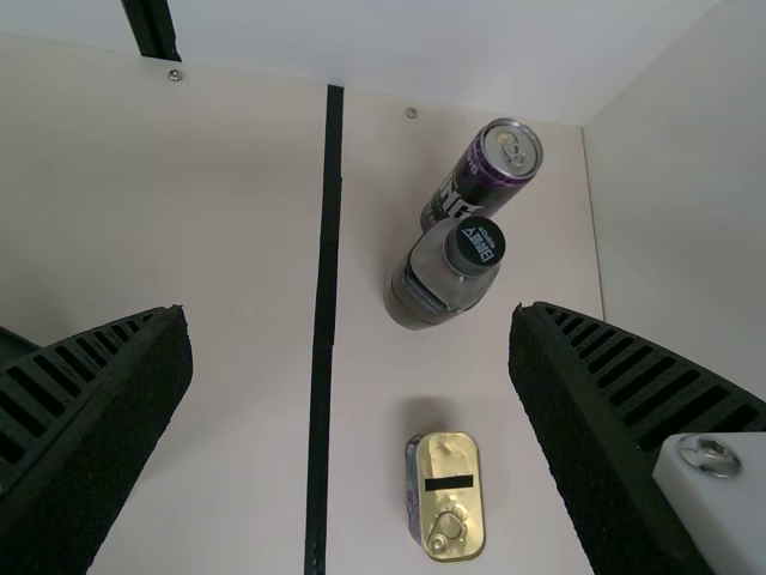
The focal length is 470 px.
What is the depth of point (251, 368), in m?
0.42
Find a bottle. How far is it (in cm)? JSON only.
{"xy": [442, 274], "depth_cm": 34.7}
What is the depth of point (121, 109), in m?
0.46
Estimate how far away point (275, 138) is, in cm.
49.3
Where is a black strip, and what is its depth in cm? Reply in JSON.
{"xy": [323, 312], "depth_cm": 45.4}
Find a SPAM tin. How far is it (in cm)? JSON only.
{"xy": [449, 498], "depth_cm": 38.9}
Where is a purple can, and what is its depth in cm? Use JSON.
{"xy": [486, 173], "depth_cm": 36.9}
